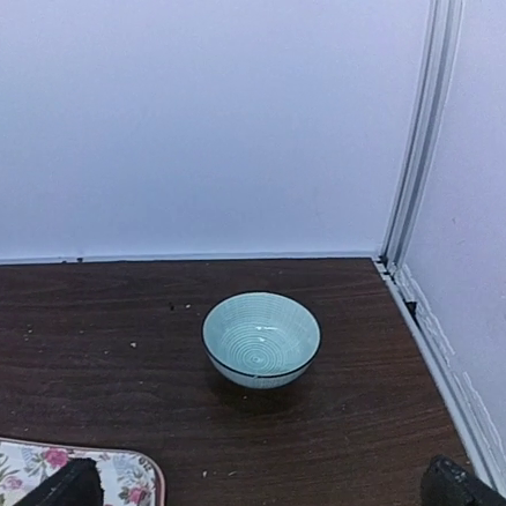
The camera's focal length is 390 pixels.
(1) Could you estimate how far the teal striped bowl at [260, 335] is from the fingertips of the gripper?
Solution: about 31.2 centimeters
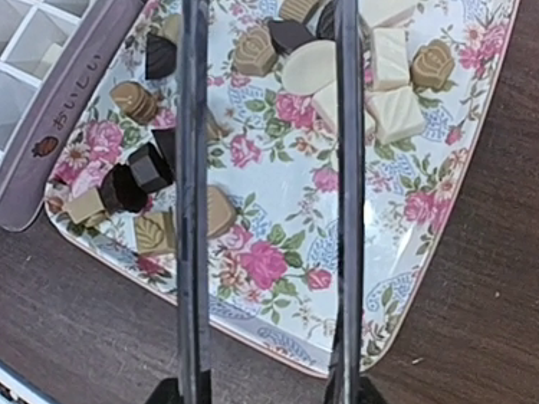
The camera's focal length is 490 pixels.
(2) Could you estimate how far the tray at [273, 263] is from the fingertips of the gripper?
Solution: about 16.6 centimeters
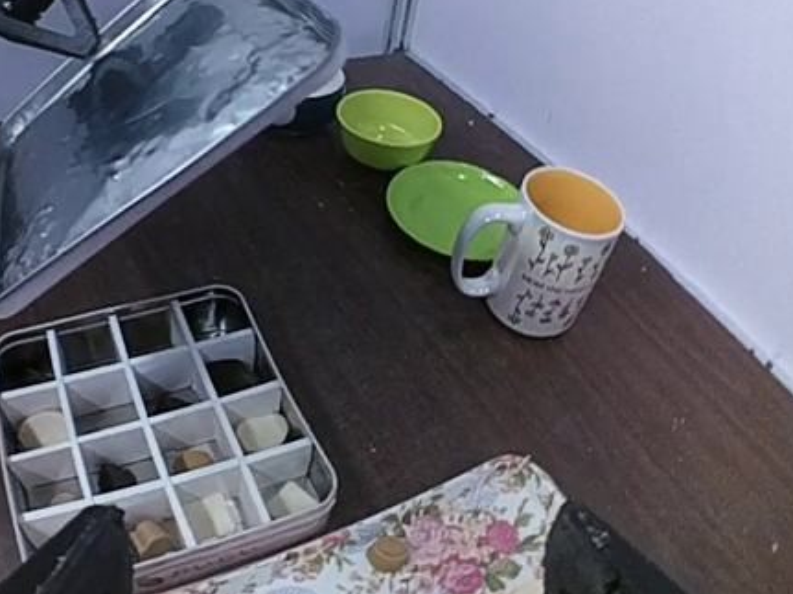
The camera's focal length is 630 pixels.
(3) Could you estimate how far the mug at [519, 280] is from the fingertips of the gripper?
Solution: about 41.1 centimeters
